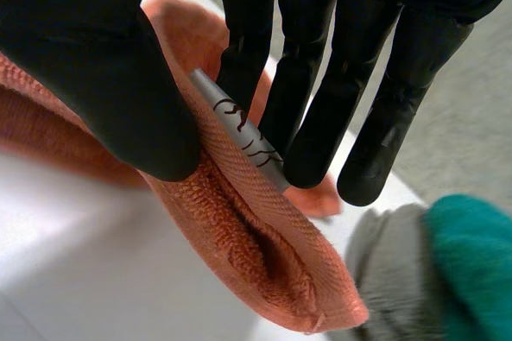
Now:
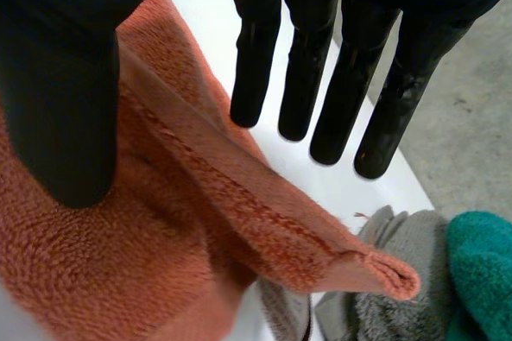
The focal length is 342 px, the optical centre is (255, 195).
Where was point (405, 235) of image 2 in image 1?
[390, 235]
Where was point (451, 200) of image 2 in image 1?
[431, 184]
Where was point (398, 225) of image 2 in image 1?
[383, 226]
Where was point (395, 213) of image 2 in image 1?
[379, 214]
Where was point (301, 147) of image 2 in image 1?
hidden
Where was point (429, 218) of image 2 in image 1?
[409, 212]
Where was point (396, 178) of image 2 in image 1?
hidden
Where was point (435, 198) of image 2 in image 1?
[416, 186]
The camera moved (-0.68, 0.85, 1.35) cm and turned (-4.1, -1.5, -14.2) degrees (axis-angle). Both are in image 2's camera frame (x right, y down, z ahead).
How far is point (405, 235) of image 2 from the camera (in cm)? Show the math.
In image 1: (390, 235)
Lens distortion: small
Corrected for the turn = (390, 235) rotated by (4.1, 1.5, 14.2) degrees = (388, 244)
Parallax in x = 388 − 405 = -17 px
Pixels from centre = 388 − 255 = 133 px
Depth = (focal length × move right − pixels from centre × move ahead) ÷ parallax = (342 × (-0.68) − 133 × 1.35) ÷ (-17) = (-232.56 − 179.55) ÷ (-17) = -412.11 ÷ (-17) = 24.2 cm
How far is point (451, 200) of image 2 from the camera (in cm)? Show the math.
In image 1: (431, 184)
Lens distortion: small
Corrected for the turn = (431, 184) rotated by (4.1, 1.5, 14.2) degrees = (443, 205)
Parallax in x = 443 − 451 = -8 px, too small to triangulate
Depth by eye ≈ 54.1 cm
